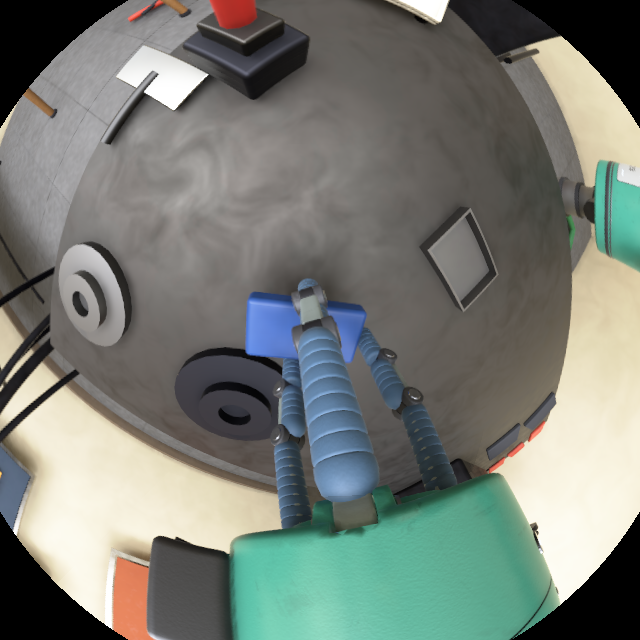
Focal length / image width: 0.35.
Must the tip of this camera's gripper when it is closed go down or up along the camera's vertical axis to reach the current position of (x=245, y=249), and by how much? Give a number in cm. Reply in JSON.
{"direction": "up", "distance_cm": 8.0}

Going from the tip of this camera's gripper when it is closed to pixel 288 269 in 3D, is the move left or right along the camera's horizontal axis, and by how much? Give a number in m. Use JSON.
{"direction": "left", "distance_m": 0.034}

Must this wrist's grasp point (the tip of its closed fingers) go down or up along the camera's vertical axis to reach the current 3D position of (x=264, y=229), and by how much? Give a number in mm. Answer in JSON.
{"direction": "up", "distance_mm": 97}

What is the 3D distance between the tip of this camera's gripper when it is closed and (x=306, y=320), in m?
0.078

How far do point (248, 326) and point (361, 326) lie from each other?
85 millimetres

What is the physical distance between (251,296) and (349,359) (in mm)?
94

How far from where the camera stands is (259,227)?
0.629 feet

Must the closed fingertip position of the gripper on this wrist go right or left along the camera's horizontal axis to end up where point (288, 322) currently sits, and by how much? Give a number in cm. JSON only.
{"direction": "left", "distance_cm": 2.5}

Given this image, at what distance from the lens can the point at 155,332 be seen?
22.5cm

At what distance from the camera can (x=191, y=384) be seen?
9.80 inches

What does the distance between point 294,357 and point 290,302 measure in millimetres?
47

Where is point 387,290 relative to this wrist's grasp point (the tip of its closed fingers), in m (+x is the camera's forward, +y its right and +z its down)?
(0.064, 0.072, -0.045)

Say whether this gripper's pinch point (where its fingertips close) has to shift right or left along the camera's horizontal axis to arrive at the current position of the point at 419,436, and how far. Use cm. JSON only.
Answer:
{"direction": "right", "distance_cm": 4.9}

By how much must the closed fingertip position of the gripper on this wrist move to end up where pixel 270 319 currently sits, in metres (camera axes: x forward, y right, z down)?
(-0.017, -0.038, -0.013)

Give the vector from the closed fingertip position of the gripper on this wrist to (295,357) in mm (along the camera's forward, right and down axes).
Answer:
(1, -22, 17)

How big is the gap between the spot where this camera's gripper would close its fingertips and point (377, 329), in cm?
11.0

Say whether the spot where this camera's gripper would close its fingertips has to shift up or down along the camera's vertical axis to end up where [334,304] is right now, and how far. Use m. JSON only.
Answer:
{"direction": "up", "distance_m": 0.024}

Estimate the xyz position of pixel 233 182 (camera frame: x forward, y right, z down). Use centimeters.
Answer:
(16.7, -7.8, -12.5)

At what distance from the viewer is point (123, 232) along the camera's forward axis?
0.537 feet

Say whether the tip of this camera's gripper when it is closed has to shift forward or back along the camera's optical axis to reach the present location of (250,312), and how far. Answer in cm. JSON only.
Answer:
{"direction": "back", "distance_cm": 2.2}
